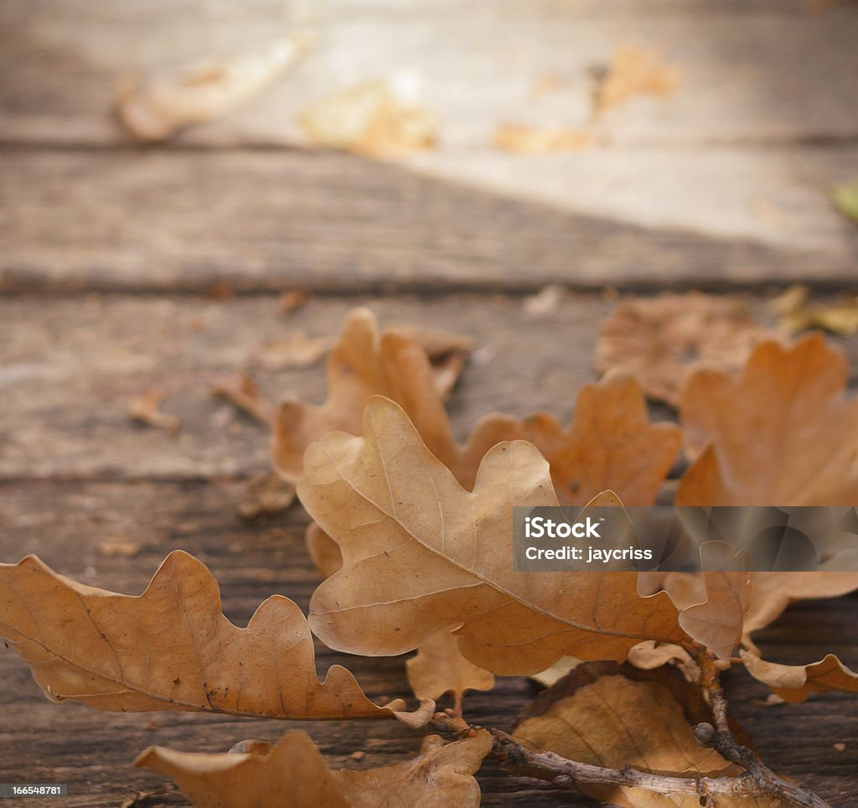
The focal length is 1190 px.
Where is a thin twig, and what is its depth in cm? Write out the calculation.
Location: (610, 775)
Opposite edges: (494, 752), (770, 794)
Size in the image = √((770 − 494)² + (794 − 752)²) = 279 px
True size ≈ 6.0 cm
Depth = focal length × true size ÷ size in the image = 1190 × 6.0 ÷ 279 = 25.6 cm
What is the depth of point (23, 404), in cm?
38.4
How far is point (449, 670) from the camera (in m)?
0.283
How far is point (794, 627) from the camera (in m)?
0.302
